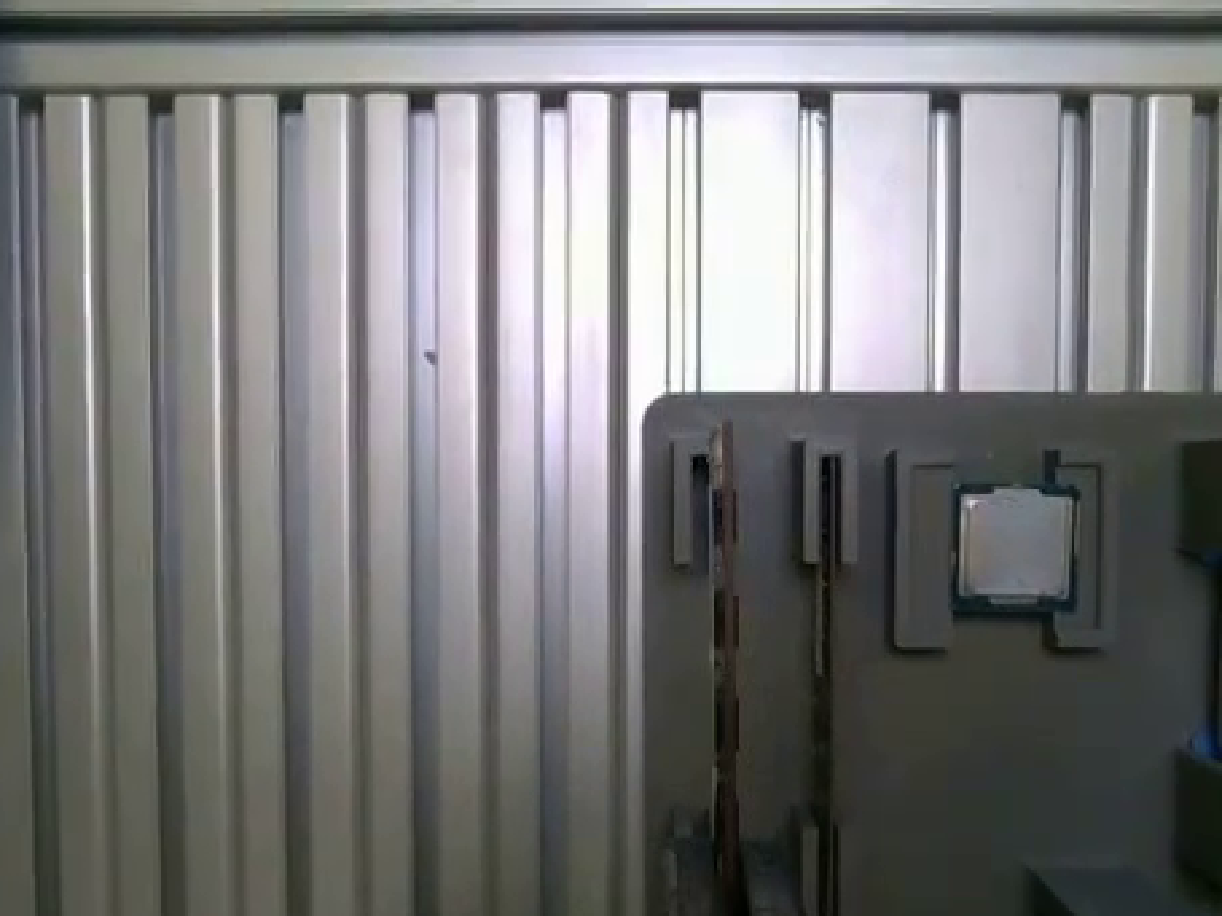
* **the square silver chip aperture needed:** 3.4 cm
